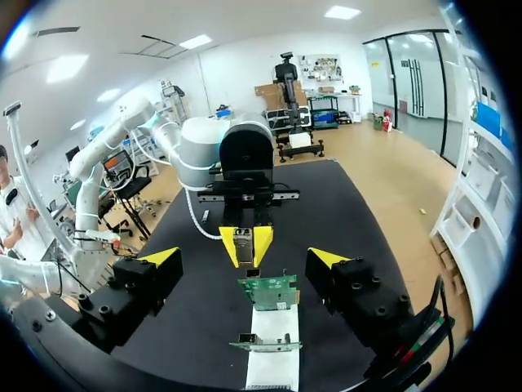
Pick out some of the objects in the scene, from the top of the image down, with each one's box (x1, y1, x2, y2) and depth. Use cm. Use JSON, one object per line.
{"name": "white pegboard", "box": [297, 55, 343, 82], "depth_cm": 303.4}
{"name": "cardboard box", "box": [254, 81, 307, 110], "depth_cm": 308.3}
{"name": "black office chair", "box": [103, 150, 156, 239], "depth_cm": 161.3}
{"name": "green circuit board", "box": [238, 275, 299, 311], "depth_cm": 18.4}

